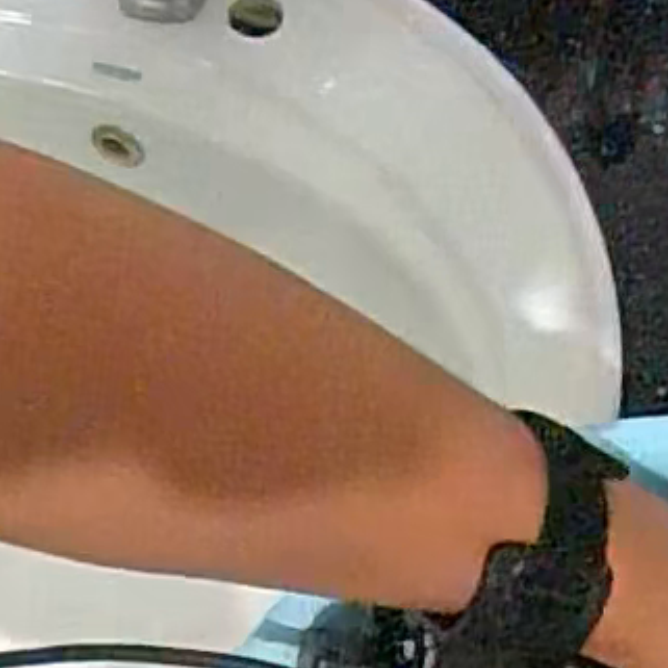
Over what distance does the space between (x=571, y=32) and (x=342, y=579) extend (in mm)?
424

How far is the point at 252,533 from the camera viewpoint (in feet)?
0.89

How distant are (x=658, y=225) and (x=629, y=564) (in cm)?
34.3

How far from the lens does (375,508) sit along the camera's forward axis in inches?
10.73

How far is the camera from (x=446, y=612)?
12.25 inches

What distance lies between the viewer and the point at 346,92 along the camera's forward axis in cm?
58.9

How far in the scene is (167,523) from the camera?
0.27m

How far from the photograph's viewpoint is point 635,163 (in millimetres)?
627

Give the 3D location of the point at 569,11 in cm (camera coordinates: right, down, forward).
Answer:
(12.5, -17.2, 62.8)

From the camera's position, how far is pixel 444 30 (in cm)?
57.7

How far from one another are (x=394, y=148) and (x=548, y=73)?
0.12 meters

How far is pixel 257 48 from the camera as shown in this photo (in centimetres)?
60.1

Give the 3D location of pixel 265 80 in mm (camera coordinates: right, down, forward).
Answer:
(-34, -127, 602)

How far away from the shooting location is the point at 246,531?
27.1 centimetres

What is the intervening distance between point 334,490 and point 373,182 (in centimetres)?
33.0

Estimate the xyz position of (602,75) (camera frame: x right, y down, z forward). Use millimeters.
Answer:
(144, -138, 631)
